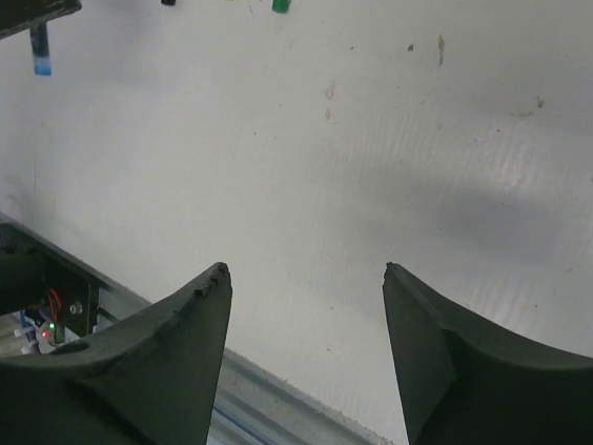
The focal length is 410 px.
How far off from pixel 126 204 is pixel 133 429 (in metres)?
0.332

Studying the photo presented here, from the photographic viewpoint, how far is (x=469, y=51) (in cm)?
20.2

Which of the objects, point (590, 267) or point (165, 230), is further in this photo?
point (165, 230)

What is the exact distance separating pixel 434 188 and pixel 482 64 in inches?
2.61

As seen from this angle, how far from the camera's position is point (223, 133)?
0.298 metres

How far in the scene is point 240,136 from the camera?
0.951 feet

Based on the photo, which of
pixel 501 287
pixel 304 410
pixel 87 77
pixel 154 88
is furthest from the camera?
pixel 87 77

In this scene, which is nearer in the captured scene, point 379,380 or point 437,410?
point 437,410

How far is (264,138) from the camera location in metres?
0.278

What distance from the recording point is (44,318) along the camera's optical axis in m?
0.481

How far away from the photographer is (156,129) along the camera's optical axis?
33.7 centimetres

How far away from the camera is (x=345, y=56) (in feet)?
0.785

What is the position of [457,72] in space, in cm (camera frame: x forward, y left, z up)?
(20.6, -8.3, 7.7)

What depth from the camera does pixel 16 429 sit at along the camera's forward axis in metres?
0.046

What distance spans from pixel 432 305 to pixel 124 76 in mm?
340

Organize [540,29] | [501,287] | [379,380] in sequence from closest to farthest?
[540,29]
[501,287]
[379,380]

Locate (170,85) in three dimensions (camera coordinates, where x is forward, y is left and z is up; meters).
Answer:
(0.322, 0.098, 0.107)

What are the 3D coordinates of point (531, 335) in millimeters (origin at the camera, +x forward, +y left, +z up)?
(203, -120, -57)

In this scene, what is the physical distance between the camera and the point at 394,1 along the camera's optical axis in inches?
8.64

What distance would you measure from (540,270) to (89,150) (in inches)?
15.06

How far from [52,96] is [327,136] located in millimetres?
319

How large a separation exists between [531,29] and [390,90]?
73 mm

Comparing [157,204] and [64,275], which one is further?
[64,275]
